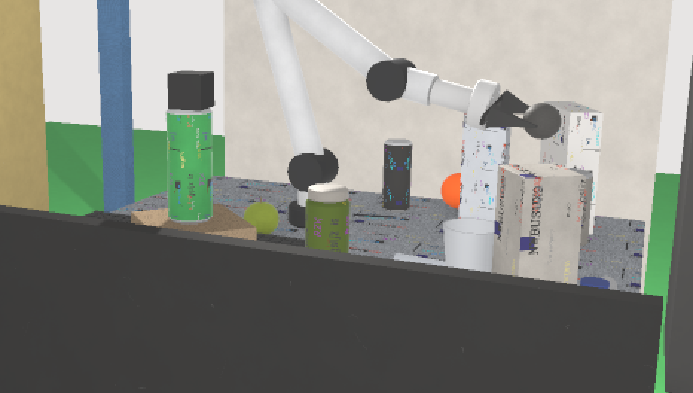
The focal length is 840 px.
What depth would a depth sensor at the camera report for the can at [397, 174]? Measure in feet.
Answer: around 5.2 ft
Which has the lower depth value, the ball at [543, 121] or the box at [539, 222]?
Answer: the box
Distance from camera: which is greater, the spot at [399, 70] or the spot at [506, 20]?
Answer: the spot at [506, 20]
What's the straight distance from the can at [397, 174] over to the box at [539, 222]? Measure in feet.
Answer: around 2.0 ft
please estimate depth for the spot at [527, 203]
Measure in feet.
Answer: around 3.3 ft
